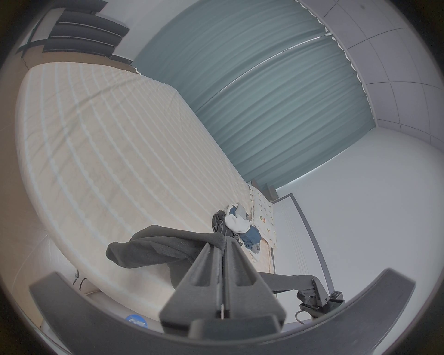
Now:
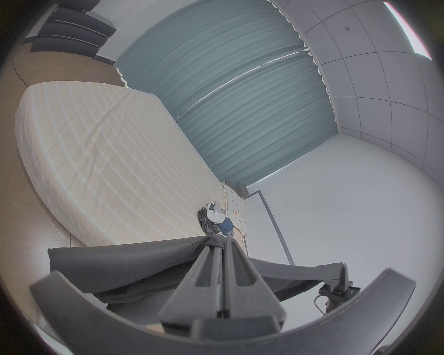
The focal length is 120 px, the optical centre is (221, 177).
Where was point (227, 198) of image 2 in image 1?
[254, 201]
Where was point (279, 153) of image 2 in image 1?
[313, 150]
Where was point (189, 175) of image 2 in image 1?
[206, 169]
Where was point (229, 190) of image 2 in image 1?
[256, 192]
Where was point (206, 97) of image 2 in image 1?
[227, 87]
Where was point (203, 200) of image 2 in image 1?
[222, 202]
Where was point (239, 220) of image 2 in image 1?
[267, 228]
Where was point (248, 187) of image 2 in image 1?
[277, 190]
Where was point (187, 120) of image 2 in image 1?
[209, 113]
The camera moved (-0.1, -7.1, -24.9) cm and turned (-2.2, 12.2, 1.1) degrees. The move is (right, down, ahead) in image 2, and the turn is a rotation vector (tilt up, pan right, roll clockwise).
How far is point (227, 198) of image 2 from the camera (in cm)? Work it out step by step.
Match in image 1: (254, 201)
Lens distortion: small
With the camera's turn undone = (254, 201) rotated by (2.2, -12.2, -1.1) degrees = (228, 195)
Disparity in y = 195 - 198 = -3 px, too small to triangulate
Depth: about 157.6 cm
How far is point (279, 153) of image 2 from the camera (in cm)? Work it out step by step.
Match in image 1: (313, 150)
Lens distortion: too large to triangulate
Depth: about 198.5 cm
